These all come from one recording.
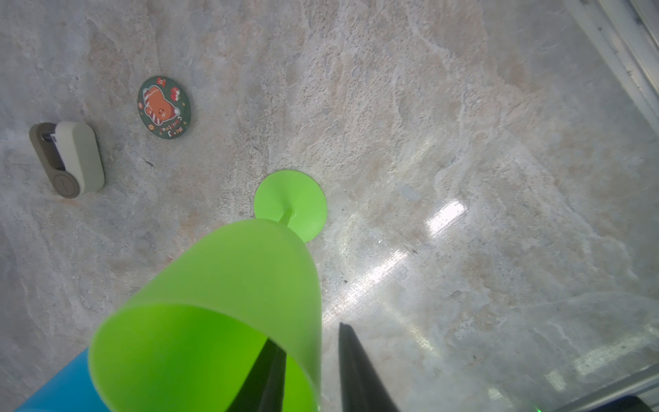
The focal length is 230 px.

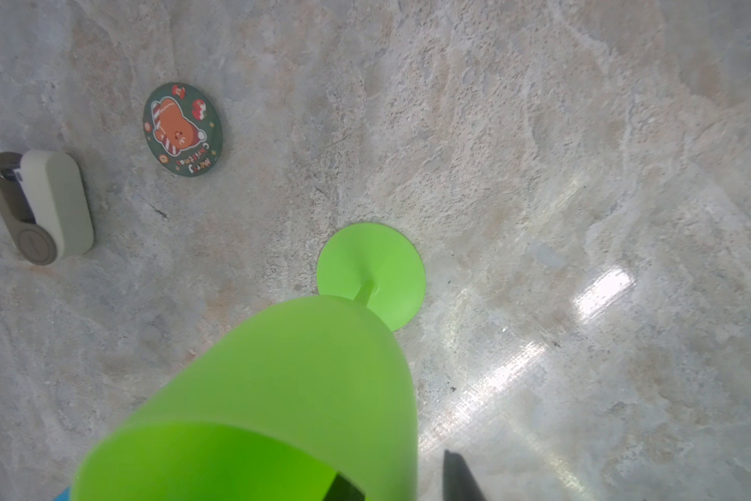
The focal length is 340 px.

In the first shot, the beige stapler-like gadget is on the left.
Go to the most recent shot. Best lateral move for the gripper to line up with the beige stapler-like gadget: left.
